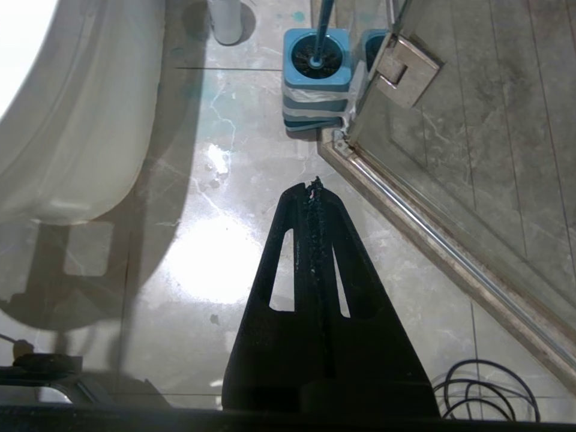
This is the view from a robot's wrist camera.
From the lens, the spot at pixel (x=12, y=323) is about 62.1 cm away.
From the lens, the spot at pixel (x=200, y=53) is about 77.1 cm away.
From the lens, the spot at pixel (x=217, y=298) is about 64.3 cm away.
